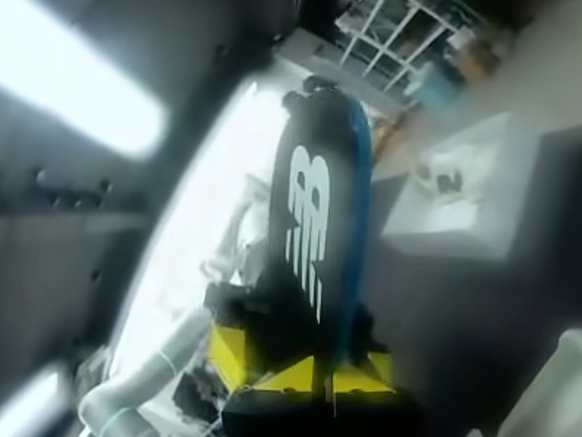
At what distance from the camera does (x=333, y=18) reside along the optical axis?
14.608ft

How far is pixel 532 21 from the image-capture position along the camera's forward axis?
2.00 m

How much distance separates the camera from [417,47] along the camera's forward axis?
3307 mm

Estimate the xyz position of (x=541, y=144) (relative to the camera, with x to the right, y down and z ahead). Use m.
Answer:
(0.491, -0.163, 0.455)

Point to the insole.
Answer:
(320, 228)

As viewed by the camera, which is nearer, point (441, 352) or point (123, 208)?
point (441, 352)

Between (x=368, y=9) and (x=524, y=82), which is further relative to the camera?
(x=368, y=9)

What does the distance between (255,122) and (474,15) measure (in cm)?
350.2

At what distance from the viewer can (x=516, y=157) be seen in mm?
451

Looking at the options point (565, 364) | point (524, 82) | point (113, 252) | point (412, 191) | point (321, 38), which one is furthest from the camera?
point (321, 38)

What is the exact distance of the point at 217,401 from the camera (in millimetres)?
4642

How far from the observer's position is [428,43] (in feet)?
9.90

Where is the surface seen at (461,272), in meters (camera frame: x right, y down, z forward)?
(0.334, 0.102, 0.539)

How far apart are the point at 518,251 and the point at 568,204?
121mm

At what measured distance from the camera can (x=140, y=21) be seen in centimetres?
247.9

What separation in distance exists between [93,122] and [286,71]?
397.2cm

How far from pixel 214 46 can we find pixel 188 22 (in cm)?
93.1

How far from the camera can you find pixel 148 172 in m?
4.51
